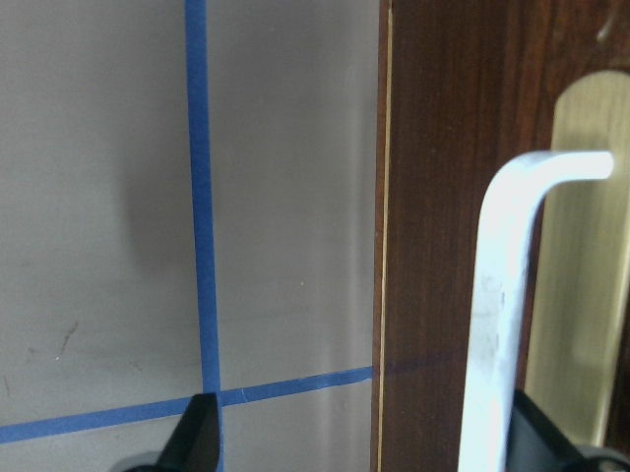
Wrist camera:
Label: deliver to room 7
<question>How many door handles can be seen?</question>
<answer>One door handle can be seen.</answer>
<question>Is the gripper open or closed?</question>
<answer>The gripper is open.</answer>
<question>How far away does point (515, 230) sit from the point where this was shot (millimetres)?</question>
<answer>127</answer>
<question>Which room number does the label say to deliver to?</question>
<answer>The label says to deliver to room 7.</answer>
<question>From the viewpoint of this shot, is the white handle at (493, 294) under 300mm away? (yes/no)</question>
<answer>Yes</answer>
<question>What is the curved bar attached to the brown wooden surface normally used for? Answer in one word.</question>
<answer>Opening</answer>
